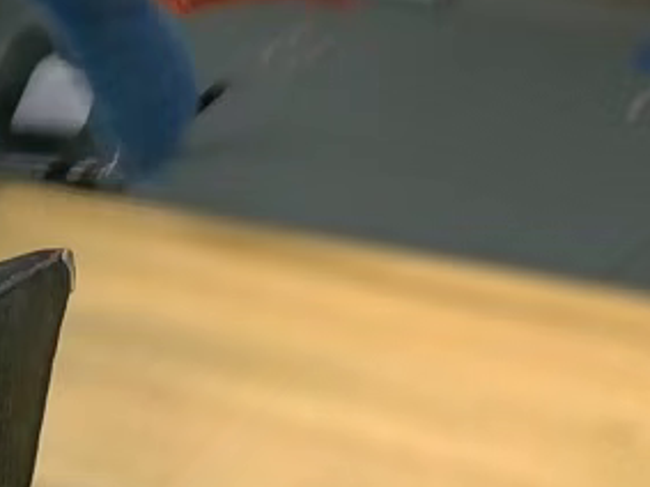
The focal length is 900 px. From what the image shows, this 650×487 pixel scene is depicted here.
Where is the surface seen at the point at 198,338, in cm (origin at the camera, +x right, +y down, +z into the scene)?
(-4.1, 3.1, 29.6)

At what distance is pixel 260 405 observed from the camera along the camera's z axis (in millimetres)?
282

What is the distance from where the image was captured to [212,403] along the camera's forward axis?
284 millimetres

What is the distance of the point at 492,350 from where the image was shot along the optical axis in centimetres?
28.1

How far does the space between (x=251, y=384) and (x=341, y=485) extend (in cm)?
4.2

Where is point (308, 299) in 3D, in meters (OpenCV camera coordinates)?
(-0.005, 0.018, 0.299)

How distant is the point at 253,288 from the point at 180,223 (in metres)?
0.04

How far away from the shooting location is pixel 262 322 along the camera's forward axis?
0.30 meters

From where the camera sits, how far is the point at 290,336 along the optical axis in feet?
0.96

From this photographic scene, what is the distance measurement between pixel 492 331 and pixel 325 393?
56 millimetres

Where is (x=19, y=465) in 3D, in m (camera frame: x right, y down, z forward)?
(-0.029, 0.021, 0.086)

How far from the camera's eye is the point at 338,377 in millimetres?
283

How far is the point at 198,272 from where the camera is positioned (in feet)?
1.01

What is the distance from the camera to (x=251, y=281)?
1.002 feet

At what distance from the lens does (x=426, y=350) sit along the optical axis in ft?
0.93
